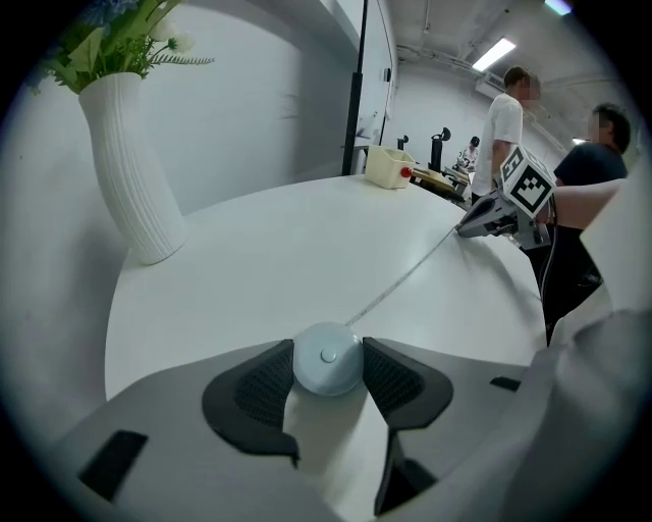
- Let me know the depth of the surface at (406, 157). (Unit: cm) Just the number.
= 39.0
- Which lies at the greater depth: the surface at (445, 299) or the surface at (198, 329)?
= surface at (445, 299)
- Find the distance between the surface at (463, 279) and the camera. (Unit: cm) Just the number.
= 17.0
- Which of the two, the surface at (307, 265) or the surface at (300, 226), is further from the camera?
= surface at (300, 226)
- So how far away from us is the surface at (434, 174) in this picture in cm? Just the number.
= 111.2
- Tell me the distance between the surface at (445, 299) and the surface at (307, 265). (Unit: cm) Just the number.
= 16.5
